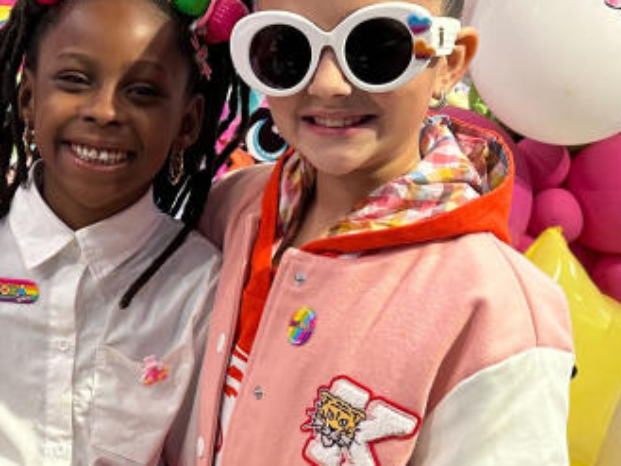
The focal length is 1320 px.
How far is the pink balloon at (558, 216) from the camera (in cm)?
192.2
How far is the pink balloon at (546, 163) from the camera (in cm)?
194.8
